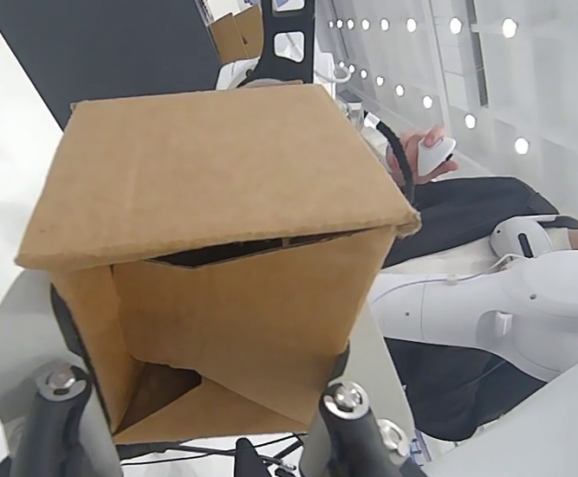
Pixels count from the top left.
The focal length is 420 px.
[request] i need the depth for the spot at pixel (381, 418)
[reply] about 0.096 meters
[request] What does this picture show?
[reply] It shows an open cardboard box in front of a robot gripper, with white robotic equipment and a person's hand off to the right.
[request] Need depth of the carton at (208, 197) from the camera.
[reply] about 0.092 meters
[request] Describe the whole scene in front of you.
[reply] A brown cardboard box fills much of the view, with its open side facing the camera and the gripper's two fingers at its lower corners. To the right are white robot arm parts and a person in dark clothing holding a small white object. Behind them is a pale surface with rows of bright round spots, and a dark panel is at the upper left.
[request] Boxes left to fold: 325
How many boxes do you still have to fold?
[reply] I still have 325 boxes left to fold.
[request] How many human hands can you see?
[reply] One hand.
